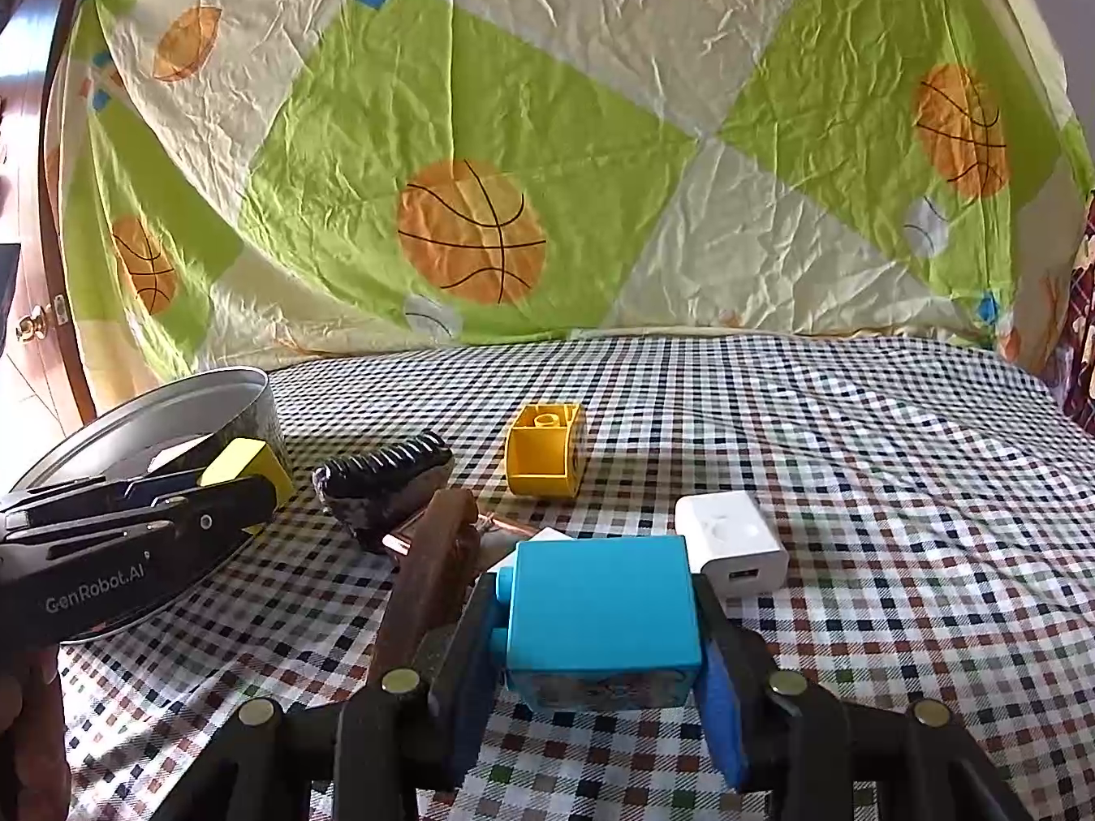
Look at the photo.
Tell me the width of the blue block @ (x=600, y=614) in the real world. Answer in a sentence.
My estimate is 0.038 meters.

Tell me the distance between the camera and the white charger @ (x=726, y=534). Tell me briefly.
Around 0.194 meters.

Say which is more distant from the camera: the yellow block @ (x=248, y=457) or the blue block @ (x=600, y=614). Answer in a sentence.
The yellow block is more distant.

